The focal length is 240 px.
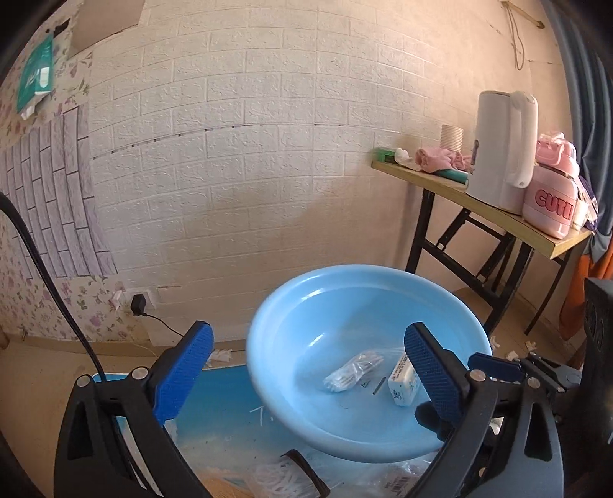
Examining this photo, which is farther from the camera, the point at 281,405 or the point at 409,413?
the point at 409,413

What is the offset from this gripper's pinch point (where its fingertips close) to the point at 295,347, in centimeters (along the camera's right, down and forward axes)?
(-1.5, 7.5, 13.9)

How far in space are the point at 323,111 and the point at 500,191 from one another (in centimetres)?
49.7

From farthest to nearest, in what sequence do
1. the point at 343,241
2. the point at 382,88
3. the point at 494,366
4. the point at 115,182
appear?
1. the point at 343,241
2. the point at 382,88
3. the point at 115,182
4. the point at 494,366

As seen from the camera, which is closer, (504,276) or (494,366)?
(494,366)

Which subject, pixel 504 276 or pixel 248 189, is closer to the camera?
pixel 248 189

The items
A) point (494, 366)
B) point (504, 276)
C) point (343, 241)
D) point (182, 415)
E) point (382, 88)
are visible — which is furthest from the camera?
point (504, 276)

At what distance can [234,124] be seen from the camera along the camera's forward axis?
53.0 centimetres

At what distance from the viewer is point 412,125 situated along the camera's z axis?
0.64 meters

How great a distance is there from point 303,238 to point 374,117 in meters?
0.45

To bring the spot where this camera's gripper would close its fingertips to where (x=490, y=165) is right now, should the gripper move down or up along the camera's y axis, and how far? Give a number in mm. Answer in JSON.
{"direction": "up", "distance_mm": 191}

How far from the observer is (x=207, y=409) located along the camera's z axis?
21.3 centimetres

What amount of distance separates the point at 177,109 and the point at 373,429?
2.471 feet

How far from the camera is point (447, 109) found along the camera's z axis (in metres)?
0.64

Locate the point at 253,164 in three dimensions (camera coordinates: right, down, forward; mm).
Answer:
(-149, -250, 599)

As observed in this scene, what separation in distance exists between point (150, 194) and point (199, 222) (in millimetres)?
175

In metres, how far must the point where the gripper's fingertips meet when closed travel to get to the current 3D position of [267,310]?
0.12

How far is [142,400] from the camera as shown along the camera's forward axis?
0.05 metres

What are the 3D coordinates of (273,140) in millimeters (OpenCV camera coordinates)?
(-93, -315, 579)

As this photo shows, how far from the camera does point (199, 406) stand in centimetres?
21.5

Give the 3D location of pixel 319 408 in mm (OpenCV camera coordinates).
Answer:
(13, 171, 223)

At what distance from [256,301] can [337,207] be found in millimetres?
429

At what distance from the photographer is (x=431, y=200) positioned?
0.66 m

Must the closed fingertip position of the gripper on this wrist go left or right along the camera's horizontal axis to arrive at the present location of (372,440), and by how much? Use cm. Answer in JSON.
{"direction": "right", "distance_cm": 6.7}

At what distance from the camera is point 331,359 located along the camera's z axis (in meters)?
0.28

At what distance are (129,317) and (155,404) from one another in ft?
3.09

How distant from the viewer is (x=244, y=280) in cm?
76.7
